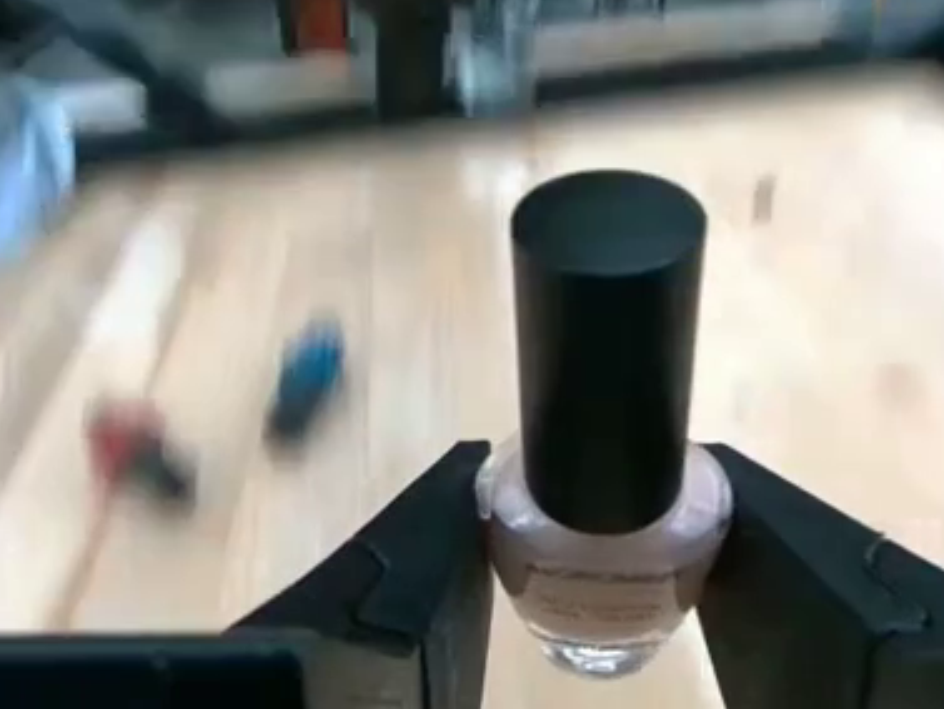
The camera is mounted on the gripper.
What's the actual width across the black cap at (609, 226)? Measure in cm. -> Best guess: 1.6 centimeters.
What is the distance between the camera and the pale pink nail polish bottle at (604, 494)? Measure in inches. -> Estimated at 3.1 inches.
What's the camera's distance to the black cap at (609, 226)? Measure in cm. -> Maybe 7.0 centimeters.
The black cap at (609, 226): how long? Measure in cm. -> Maybe 3.5 centimeters.
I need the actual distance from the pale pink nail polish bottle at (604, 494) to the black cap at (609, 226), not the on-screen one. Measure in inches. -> Somewhere around 1.0 inches.
